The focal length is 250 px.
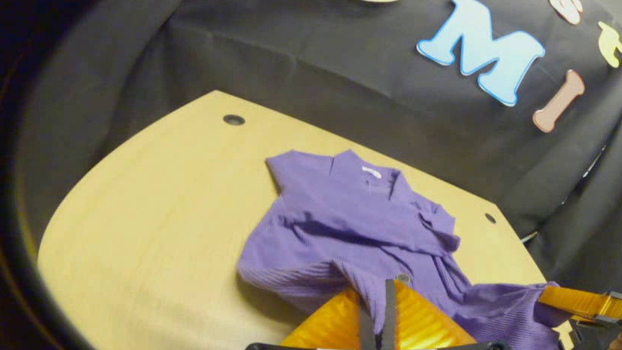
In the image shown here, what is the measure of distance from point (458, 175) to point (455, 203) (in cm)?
16.9

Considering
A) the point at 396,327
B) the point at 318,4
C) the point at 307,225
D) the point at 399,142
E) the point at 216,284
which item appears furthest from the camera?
the point at 399,142

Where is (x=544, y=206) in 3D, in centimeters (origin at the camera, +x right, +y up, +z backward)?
(92.3, -14.2, -62.3)

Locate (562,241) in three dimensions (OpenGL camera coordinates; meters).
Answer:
(0.830, -0.262, -0.448)

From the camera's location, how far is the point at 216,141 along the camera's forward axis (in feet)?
1.650

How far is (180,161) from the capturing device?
409 mm

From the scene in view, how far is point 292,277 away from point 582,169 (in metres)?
1.083

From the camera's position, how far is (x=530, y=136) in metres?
0.560

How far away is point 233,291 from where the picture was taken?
0.252 meters

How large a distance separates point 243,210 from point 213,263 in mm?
117

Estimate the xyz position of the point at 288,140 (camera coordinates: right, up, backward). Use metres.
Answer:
(-0.060, 0.098, -0.612)

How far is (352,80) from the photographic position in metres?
0.635

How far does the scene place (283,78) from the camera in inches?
26.45

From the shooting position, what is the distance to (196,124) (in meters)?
0.525

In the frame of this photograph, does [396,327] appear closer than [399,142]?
Yes

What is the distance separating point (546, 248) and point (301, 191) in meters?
0.851

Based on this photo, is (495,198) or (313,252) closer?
(313,252)

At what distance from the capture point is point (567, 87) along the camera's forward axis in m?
0.365

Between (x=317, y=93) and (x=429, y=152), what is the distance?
0.420 meters

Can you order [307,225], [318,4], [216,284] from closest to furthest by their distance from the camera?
[216,284] → [307,225] → [318,4]

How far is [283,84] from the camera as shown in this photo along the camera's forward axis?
0.684m

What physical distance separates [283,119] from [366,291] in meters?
0.665

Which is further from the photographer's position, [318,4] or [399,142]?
[399,142]
